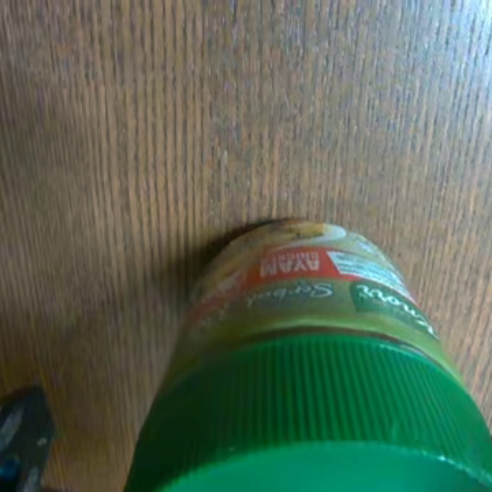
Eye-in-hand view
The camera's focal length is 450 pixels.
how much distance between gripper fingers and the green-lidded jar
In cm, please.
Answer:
~3.9 centimetres
